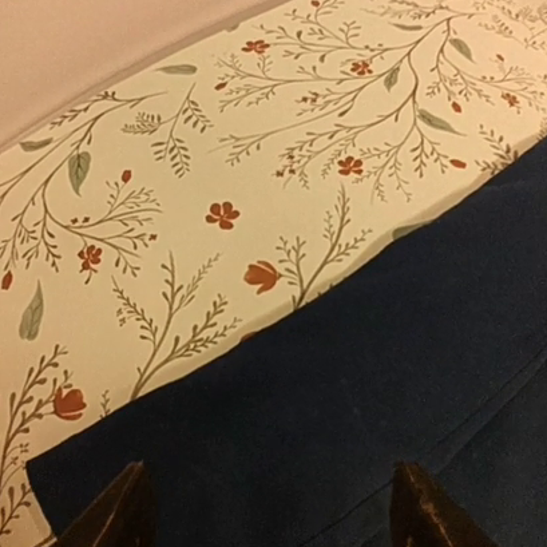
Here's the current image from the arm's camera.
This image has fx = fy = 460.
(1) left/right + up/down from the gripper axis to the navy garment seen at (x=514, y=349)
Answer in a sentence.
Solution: The gripper should go 10.9 cm to the right and 3.0 cm down.
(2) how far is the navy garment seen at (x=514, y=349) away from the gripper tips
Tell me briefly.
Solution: 14.2 cm in a straight line.
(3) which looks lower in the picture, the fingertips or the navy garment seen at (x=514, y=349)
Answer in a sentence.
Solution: In the picture, the fingertips appear lower than the navy garment seen at (x=514, y=349).
